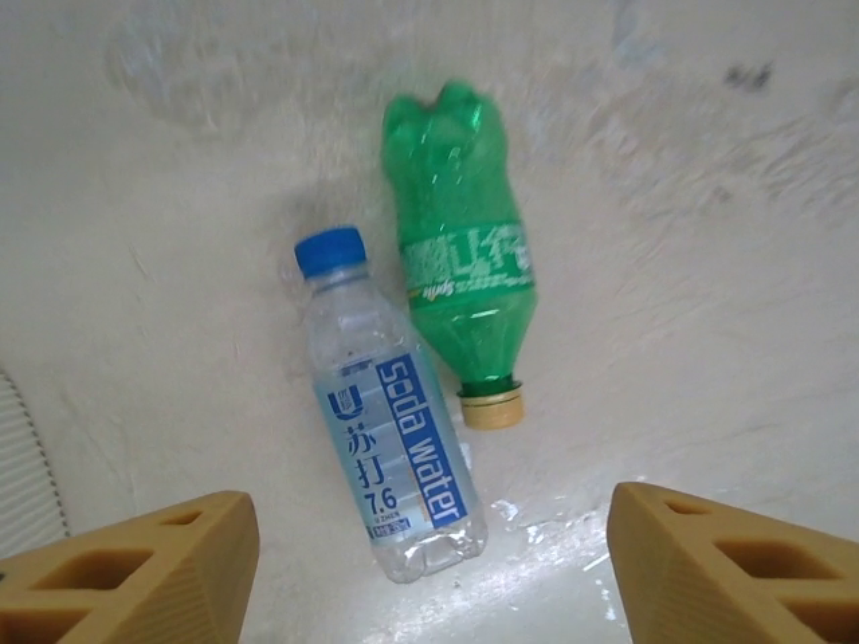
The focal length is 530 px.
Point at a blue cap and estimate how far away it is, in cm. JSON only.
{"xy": [332, 251], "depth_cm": 23.8}
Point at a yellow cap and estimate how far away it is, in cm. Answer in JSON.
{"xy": [493, 408], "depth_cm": 24.4}
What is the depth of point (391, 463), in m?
0.224
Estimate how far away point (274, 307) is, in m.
0.275
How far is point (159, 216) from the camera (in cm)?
26.9
